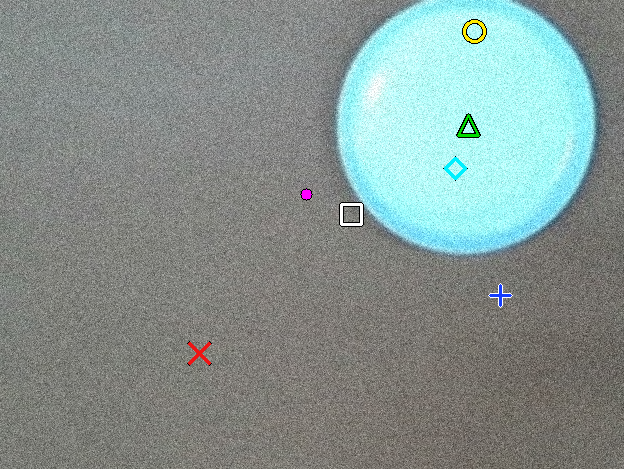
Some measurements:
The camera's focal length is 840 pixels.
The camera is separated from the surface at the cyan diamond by 24.1 in.
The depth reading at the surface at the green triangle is 23.9 in.
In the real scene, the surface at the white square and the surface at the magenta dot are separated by 1.5 in, point to point.
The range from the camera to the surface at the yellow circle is 23.4 in.
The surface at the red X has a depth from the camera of 26.3 in.
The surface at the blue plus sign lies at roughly 24.7 in from the camera.
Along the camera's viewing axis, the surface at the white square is 25.1 in out.
